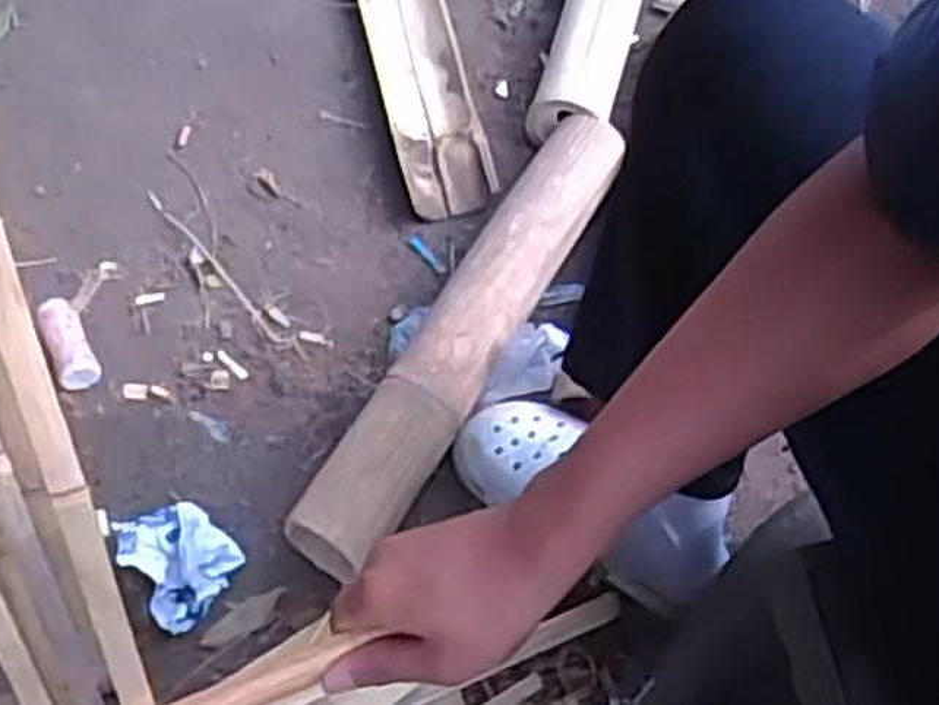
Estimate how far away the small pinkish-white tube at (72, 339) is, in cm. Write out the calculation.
Opposite edges: (52, 298), (85, 390)
Actual size ~ 9.3 cm
Size in pixels = sqrt((85 - 52)**2 + (390 - 298)**2) = 98 px
Focal length ~ 1050 px
Depth = focal length * actual size / size in pixels = 1050 * 9.3 / 98 = 99.6 cm
